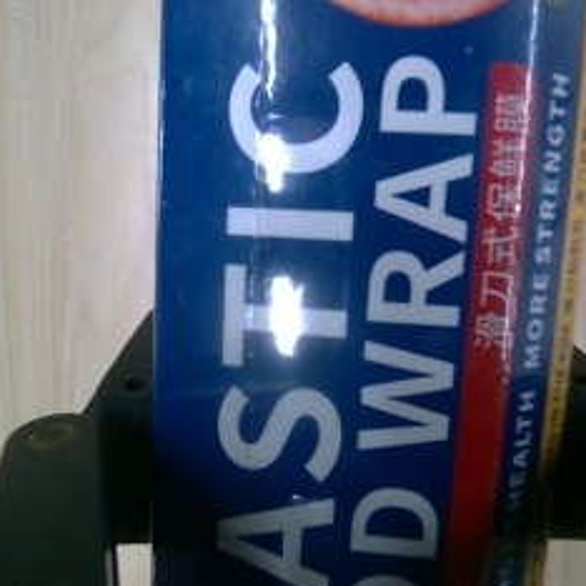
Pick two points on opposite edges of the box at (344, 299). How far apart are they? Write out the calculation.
Actual size ≈ 5.2 cm
Endpoints: (156, 297), (574, 302)
Size in pixels = sqrt((574 - 156)^2 + (302 - 297)^2) = 418 px
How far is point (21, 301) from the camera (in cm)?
20.6
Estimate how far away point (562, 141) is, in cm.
6.2
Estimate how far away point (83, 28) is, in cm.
19.5
